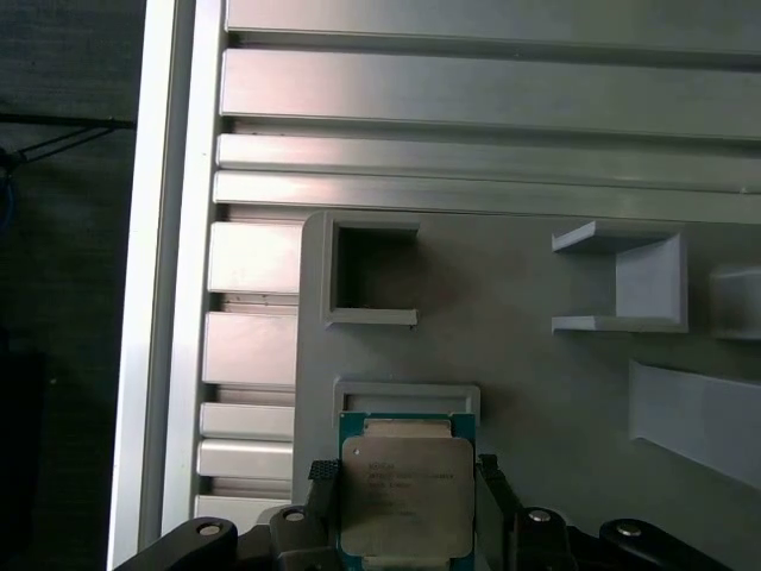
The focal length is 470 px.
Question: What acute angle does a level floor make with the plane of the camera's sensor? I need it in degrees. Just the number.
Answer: 3

